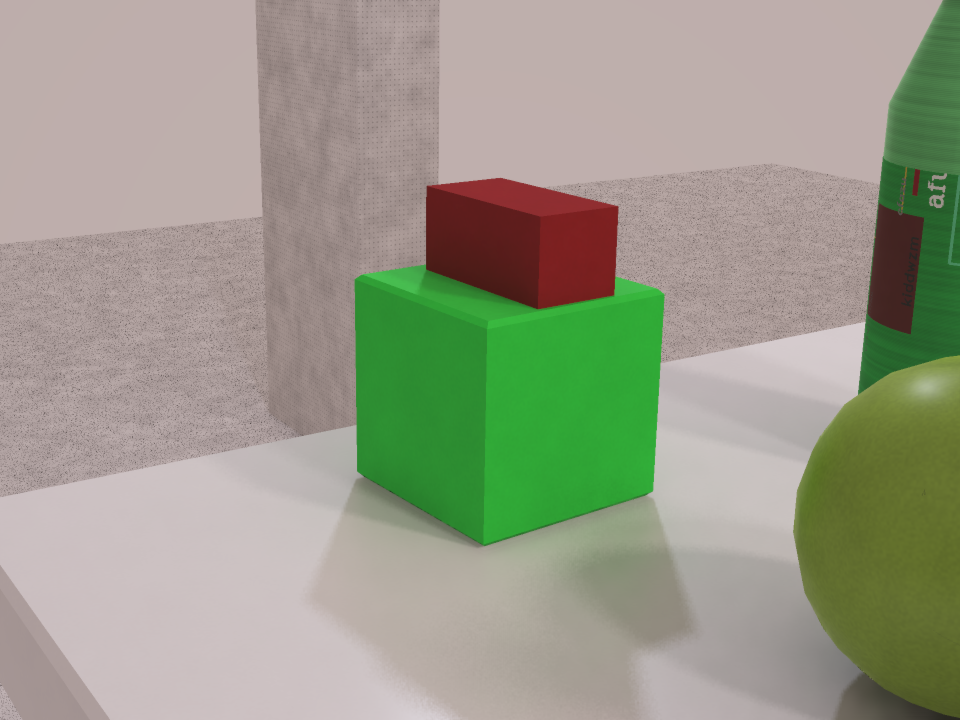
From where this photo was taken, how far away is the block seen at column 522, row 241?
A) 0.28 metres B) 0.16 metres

A

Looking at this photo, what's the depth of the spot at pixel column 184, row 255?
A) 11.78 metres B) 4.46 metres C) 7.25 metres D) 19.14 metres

B

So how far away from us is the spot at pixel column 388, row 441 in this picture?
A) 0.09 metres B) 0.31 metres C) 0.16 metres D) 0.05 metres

B

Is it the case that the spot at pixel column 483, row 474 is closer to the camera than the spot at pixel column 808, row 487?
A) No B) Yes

A

